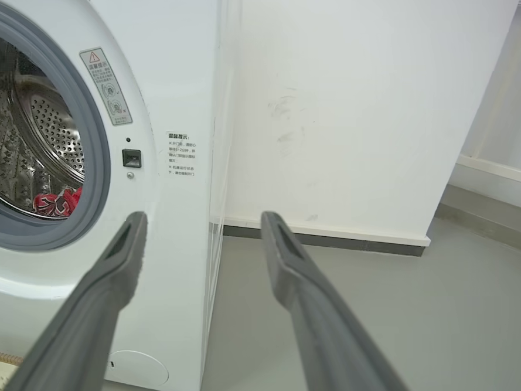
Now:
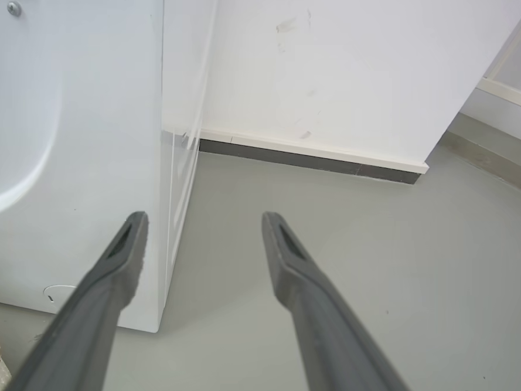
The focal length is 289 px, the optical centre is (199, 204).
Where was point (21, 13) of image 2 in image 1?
[133, 177]
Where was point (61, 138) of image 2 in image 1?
[150, 240]
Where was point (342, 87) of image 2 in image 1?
[338, 179]
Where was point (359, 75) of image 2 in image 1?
[350, 169]
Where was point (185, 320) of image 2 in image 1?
[223, 386]
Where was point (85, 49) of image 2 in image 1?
[172, 195]
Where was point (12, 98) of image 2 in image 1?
[120, 217]
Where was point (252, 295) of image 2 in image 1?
[281, 363]
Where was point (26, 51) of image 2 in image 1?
[135, 193]
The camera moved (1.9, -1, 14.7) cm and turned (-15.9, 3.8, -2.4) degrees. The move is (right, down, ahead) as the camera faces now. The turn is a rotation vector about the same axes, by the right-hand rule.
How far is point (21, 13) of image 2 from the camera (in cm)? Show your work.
In image 1: (133, 177)
Lens distortion: too large to triangulate
Depth by eye ≈ 18.8 cm
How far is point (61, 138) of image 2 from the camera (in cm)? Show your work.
In image 1: (150, 240)
Lens distortion: small
Without the rotation = (150, 240) rotated by (15.9, -3.8, 2.4) degrees = (130, 157)
Shift in x = 130 - 61 = 69 px
Pixels from centre = 130 - 199 = -69 px
Depth = (focal length * move right - pixels from centre * move ahead) / shift = (289 * 1.9 - (-69) * 14.7) / 69 = (549.1 - (-1014.3)) / 69 = 1563.4 / 69 = 22.7 cm
